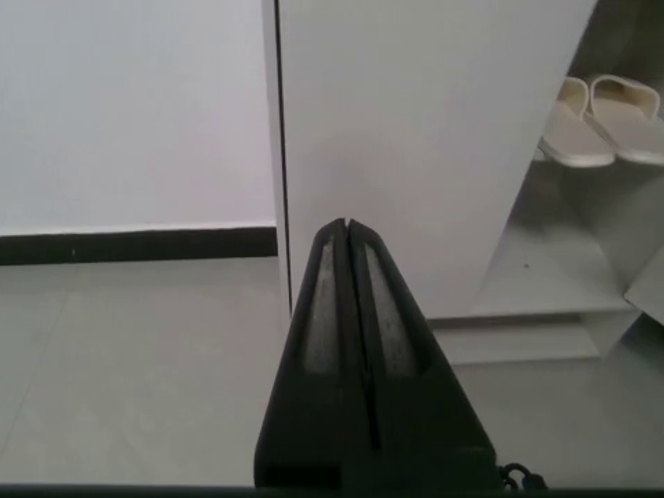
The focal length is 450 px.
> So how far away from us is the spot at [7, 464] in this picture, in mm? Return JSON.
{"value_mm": 411}
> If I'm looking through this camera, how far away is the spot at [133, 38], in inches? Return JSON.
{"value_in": 16.1}
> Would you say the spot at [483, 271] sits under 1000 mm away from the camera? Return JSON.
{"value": true}
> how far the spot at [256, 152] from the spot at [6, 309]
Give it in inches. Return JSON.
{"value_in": 14.3}
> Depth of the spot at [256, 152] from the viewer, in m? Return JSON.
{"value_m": 0.498}
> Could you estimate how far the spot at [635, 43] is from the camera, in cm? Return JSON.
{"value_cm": 43.8}
